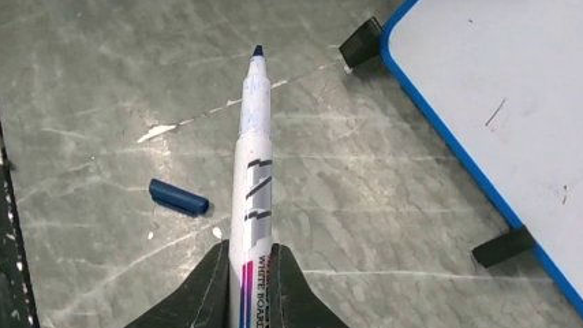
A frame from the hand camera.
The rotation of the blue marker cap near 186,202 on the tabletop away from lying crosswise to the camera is 22°.
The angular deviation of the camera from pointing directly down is 21°.
